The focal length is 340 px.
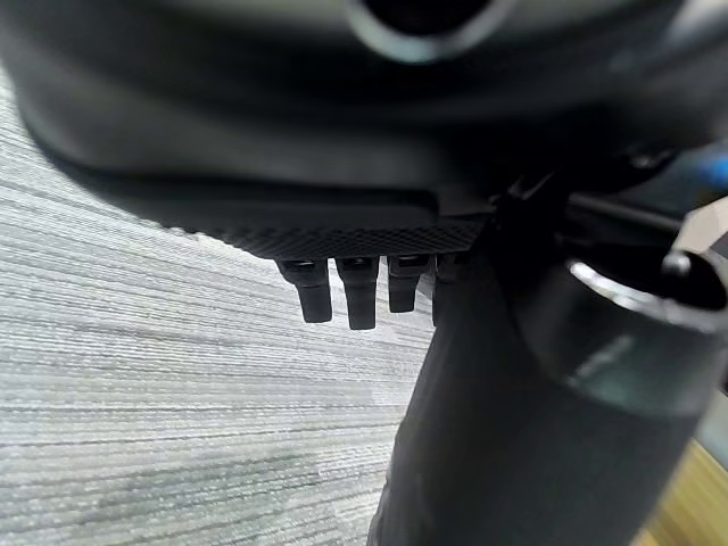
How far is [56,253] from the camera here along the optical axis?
10.77 inches

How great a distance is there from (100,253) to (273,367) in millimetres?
179

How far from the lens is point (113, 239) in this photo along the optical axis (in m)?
0.319

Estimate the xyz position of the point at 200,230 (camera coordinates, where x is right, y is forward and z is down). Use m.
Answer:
(-0.037, 0.071, -0.012)

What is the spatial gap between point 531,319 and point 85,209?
0.409m

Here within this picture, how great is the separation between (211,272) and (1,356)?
7.10 inches

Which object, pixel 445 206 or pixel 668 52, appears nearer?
pixel 668 52

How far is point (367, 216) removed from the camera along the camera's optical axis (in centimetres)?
6.9

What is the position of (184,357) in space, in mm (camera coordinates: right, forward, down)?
(-156, 275, 54)

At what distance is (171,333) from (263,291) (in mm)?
122

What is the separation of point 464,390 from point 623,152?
4.9cm

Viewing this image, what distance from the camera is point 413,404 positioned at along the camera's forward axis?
0.295 feet

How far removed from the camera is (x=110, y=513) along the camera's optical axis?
18.1 centimetres

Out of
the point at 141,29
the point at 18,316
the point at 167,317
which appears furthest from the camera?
the point at 167,317

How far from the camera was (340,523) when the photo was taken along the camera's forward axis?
9.95 inches

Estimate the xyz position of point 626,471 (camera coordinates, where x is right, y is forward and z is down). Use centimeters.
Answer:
(4.0, 5.6, 2.9)

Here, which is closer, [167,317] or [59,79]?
[59,79]

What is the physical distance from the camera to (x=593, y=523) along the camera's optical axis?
61 mm

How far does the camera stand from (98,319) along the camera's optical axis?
0.837 feet

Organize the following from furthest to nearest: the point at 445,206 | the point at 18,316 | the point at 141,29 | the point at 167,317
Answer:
the point at 167,317 > the point at 18,316 > the point at 445,206 > the point at 141,29

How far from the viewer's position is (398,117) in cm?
4.7

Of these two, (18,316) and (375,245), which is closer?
(375,245)

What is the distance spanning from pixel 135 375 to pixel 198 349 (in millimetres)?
51
